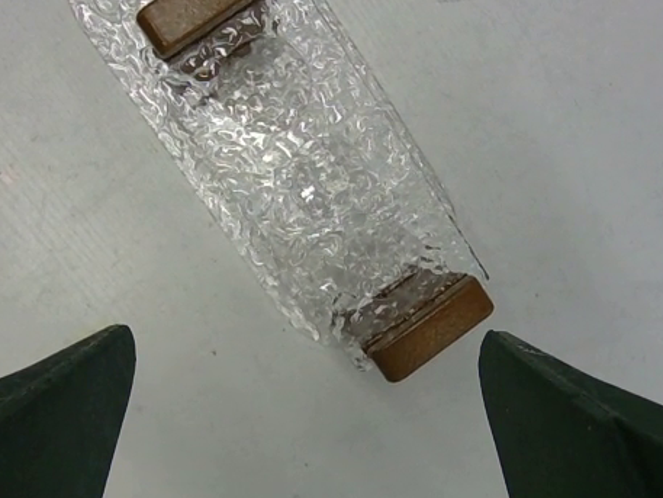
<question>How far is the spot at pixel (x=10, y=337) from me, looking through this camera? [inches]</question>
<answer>Around 12.0 in.</answer>
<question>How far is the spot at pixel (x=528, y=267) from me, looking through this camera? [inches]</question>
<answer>Around 13.6 in.</answer>
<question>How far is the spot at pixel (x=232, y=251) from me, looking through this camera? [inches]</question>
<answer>Around 12.5 in.</answer>
